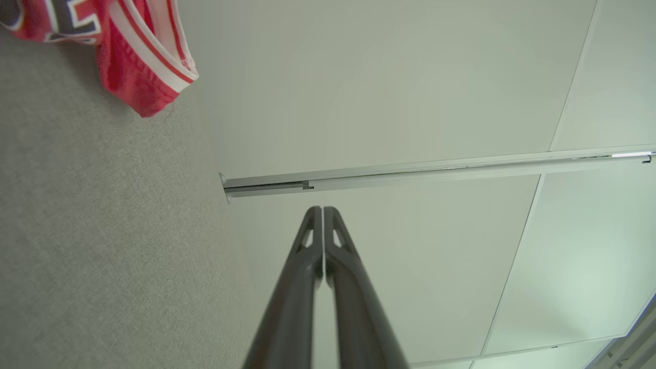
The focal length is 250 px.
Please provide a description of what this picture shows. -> The picture shows a dark gripper pointing over a plain grey surface, with a partly visible red garment in one corner and large pale panels beyond the surface.
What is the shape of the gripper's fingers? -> The fingers are long and taper toward narrow tips.
What's the camera's distance to the garment seen at x=138, y=57 (meters)? -> Approx. 0.153 meters.
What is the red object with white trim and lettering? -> It is a garment that resembles a sports jersey.
